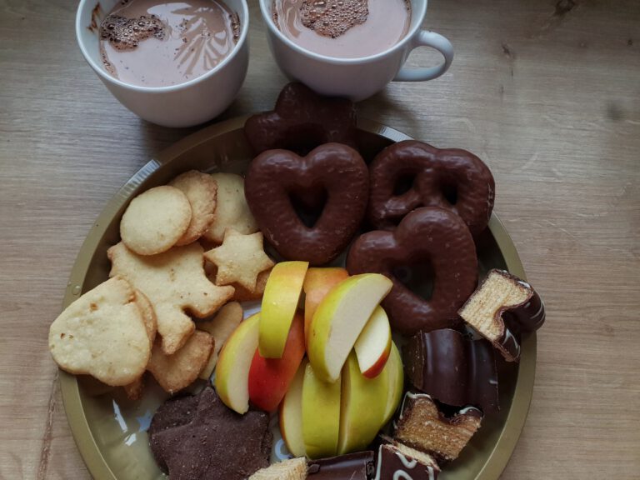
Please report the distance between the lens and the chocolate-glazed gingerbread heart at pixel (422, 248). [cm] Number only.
53
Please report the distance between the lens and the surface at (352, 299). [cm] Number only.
52
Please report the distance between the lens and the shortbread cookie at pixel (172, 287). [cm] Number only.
54
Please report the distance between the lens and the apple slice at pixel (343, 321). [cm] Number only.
52
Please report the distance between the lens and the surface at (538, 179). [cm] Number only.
59
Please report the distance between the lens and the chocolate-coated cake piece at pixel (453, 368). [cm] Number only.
52
